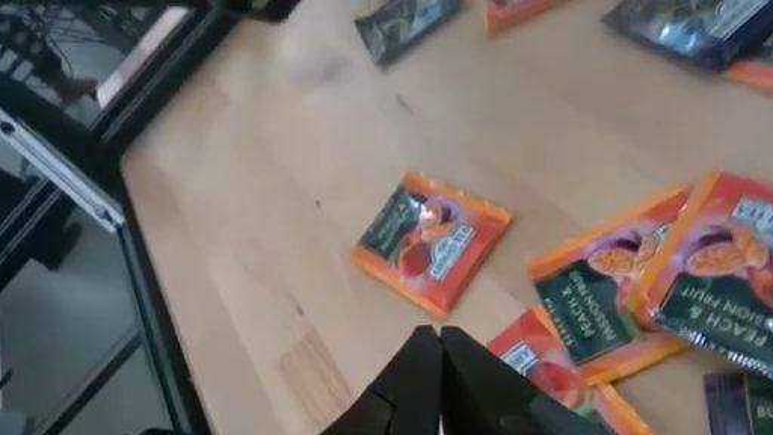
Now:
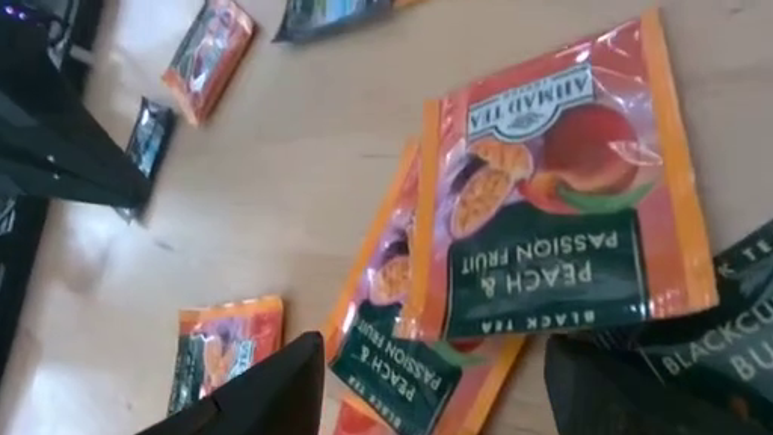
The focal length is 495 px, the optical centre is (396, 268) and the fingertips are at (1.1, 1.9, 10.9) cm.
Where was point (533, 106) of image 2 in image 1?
out of view
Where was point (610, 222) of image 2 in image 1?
out of view
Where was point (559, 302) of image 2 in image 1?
[735, 345]
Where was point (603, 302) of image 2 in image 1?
[760, 361]
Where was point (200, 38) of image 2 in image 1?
out of view
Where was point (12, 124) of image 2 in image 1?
out of view
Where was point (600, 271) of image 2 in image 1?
[769, 344]
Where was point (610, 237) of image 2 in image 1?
out of view
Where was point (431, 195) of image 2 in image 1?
[681, 233]
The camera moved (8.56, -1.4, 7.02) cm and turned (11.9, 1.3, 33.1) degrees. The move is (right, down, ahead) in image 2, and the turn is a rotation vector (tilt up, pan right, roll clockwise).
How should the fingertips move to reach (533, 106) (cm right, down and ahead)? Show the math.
In image 1: out of view, so can't triangulate
Estimated depth ≈ 12.0 cm
Right of the camera = (x - centre x) × depth / focal length = (533 - 396) × 12.0 / 495 = 3.3 cm
Down from the camera = (y - centre y) × depth / focal length = (106 - 268) × 12.0 / 495 = -3.9 cm
From the fingertips = (right, down, depth) - fingertips = (3.3, -3.9, 12.0) - (1.1, 1.9, 10.9) = (2.2, -5.8, 1.1) cm
Between the fingers? no
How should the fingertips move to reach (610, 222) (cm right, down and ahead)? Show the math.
In image 1: out of view, so can't triangulate
Estimated depth ≈ 9.8 cm
Right of the camera = (x - centre x) × depth / focal length = (610 - 396) × 9.8 / 495 = 4.2 cm
Down from the camera = (y - centre y) × depth / focal length = (222 - 268) × 9.8 / 495 = -0.9 cm
From the fingertips = (right, down, depth) - fingertips = (4.2, -0.9, 9.8) - (1.1, 1.9, 10.9) = (3.1, -2.8, -1.1) cm
Between the fingers? no
